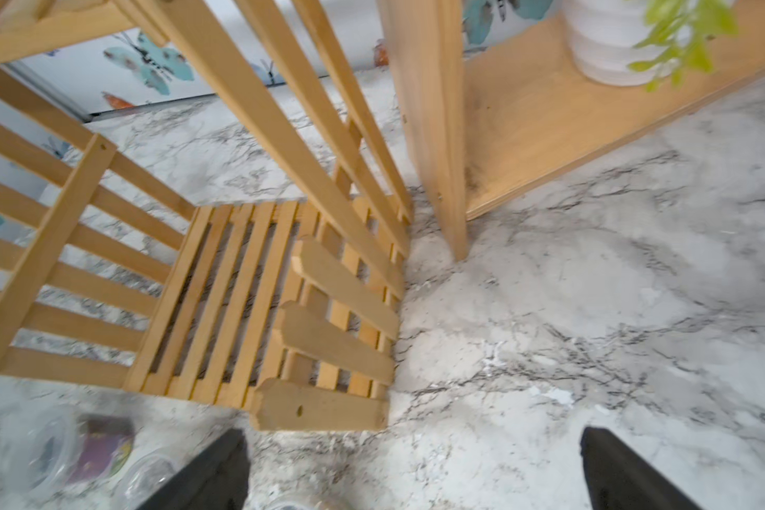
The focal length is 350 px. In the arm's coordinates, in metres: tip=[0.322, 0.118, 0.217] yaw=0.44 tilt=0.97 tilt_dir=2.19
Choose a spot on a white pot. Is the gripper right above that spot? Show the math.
White pot: pixel (607, 27)
Spot straight below the gripper: (478, 452)
Offset right in the picture ≈ 0.121 m
Offset up in the picture ≈ 0.240 m
Picture right, in the arm's axes = (cos(yaw), sin(yaw)) = (cos(0.44), sin(0.44)) = (0.905, 0.426)
Picture up, in the arm's axes = (-sin(yaw), cos(yaw)) = (-0.426, 0.905)
Move = offset right * picture right + offset up * picture up = 0.121 * (0.905, 0.426) + 0.240 * (-0.426, 0.905) = (0.007, 0.269) m
New position = tip + move = (0.322, 0.118) + (0.007, 0.269) = (0.329, 0.387) m
Length of the move = sqrt(0.007^2 + 0.269^2) = 0.269 m
Lined up (within 0.02 m)? 0.269 >= 0.02, so no
